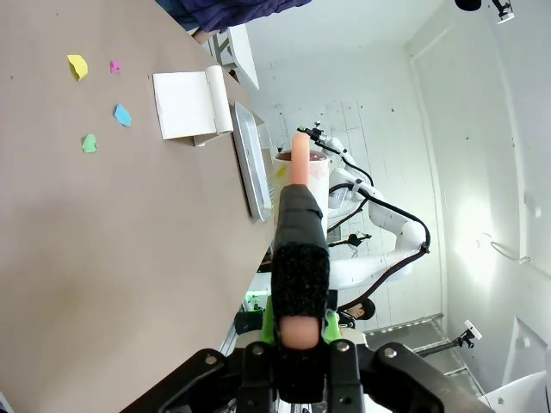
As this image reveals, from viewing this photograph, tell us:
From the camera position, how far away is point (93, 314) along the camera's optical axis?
0.730 ft

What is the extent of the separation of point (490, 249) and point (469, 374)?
68.45 inches

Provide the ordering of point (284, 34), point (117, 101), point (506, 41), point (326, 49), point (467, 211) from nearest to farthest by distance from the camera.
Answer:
point (117, 101) < point (506, 41) < point (467, 211) < point (284, 34) < point (326, 49)

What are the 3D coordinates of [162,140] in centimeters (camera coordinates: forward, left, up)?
(41.8, 16.1, 10.1)

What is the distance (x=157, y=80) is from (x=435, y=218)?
4.102m

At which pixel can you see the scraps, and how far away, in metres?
(122, 114), 0.319 metres

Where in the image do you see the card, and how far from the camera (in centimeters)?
(185, 104), 43.2 centimeters

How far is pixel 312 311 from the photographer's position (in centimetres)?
9.3

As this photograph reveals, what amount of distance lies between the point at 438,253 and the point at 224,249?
4.022 meters

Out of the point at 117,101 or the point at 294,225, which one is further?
the point at 117,101

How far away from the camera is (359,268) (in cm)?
105.7

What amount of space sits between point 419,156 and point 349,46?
1.664m

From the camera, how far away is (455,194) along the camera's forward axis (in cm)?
314.6

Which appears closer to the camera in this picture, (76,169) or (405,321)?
(76,169)

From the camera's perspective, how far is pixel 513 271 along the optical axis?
2153mm

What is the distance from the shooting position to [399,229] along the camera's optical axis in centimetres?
109.6

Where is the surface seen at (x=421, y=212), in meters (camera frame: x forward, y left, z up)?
(3.827, -1.926, -0.012)

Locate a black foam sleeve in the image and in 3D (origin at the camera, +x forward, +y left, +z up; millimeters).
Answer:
(300, 259), at (89, -7, -14)

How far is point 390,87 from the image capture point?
362.7 centimetres

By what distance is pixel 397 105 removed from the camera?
365.5 centimetres
